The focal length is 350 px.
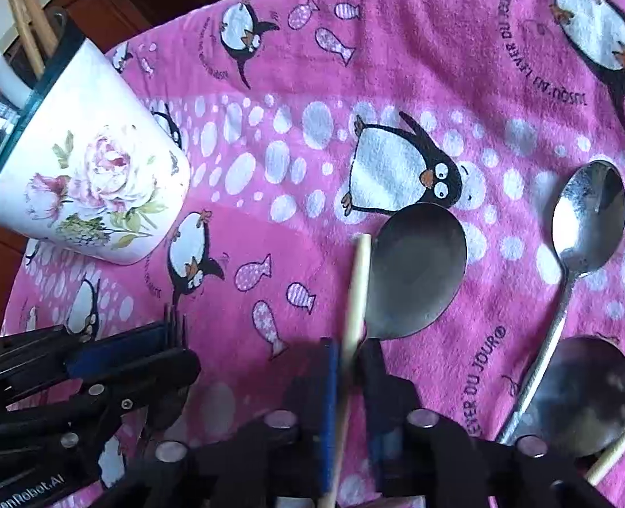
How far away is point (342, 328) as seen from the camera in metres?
0.13

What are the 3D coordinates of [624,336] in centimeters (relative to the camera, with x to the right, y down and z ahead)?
(10.4, 2.8, 8.2)

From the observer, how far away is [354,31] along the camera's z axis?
0.474ft

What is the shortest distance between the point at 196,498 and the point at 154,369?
78mm

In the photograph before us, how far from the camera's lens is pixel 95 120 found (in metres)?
0.14

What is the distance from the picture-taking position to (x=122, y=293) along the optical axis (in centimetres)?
20.1

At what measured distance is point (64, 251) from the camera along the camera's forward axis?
26.4 centimetres

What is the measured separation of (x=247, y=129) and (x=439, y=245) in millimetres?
127

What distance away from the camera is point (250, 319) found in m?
0.15

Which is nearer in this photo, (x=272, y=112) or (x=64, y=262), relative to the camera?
(x=272, y=112)

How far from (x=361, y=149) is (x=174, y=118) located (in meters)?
0.16

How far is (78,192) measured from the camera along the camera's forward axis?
5.73 inches

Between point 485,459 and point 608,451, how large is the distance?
0.06 m

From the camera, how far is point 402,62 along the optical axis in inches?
5.35

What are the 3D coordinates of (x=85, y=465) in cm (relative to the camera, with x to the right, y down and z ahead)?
(-7.8, 6.9, 8.4)

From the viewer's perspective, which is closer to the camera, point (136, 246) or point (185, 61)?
point (136, 246)

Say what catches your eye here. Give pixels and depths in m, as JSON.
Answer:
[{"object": "pink penguin cloth", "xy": [454, 71], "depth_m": 0.123}, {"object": "large spoon", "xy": [413, 278], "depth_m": 0.122}, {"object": "cup", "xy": [80, 174], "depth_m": 0.142}, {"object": "pale chopstick", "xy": [356, 289], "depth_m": 0.129}]

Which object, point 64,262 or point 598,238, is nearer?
point 598,238
